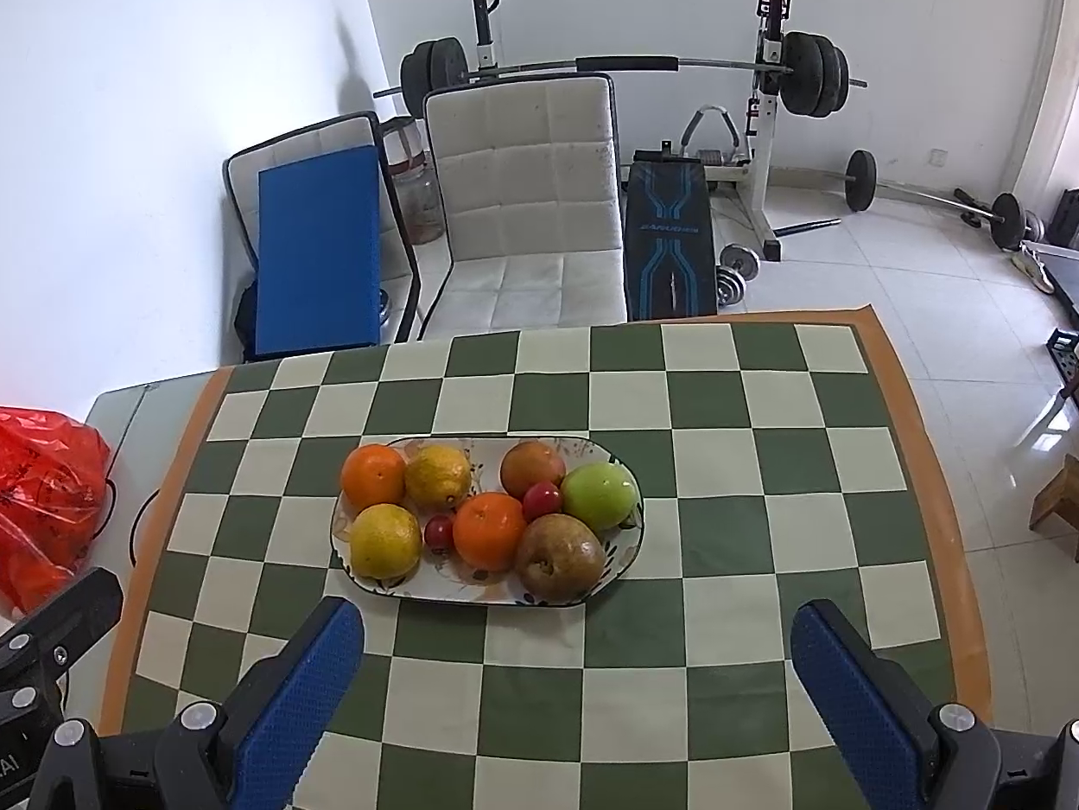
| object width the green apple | 2.3 inches. |
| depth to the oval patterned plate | 16.8 inches. |
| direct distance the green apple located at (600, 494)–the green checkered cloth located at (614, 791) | 9.0 inches. |
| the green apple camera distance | 16.1 inches. |
